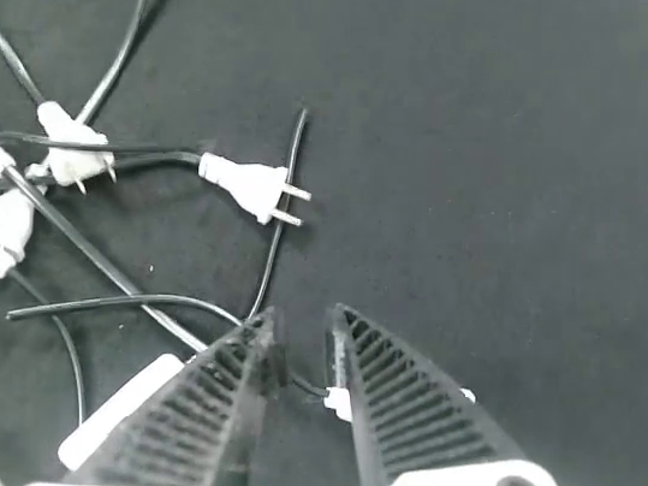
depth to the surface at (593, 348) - 264 millimeters
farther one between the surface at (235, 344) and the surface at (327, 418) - the surface at (327, 418)
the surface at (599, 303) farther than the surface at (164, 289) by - 50 millimeters
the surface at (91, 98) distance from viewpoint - 236 millimeters
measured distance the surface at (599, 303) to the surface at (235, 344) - 221 millimeters
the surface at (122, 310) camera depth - 215 millimeters
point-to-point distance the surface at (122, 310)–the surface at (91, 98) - 94 millimeters
